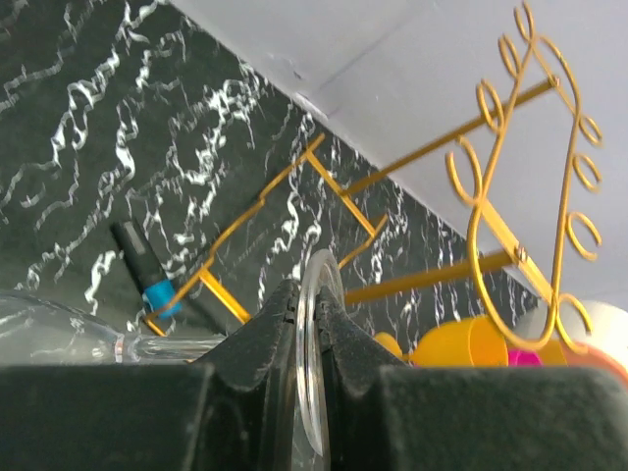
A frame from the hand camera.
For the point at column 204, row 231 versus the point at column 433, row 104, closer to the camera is the point at column 204, row 231.
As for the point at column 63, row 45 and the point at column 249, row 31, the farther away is the point at column 249, row 31.
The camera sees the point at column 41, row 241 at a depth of 37.6 centimetres.
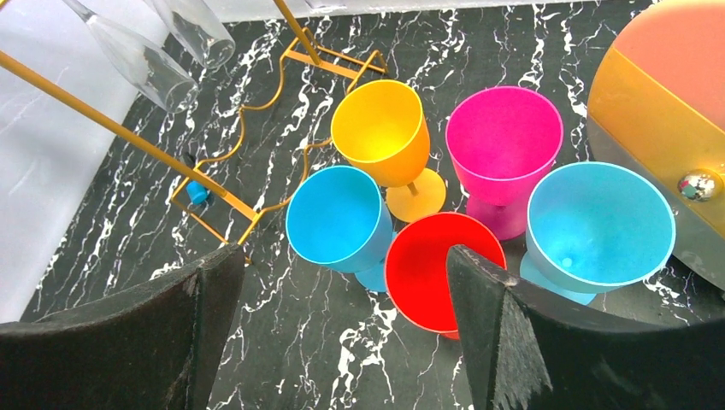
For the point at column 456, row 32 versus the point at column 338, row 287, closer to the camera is the point at column 338, row 287.
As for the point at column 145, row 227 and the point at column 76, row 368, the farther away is the point at column 145, row 227.
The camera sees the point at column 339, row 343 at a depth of 42.4 centimetres.
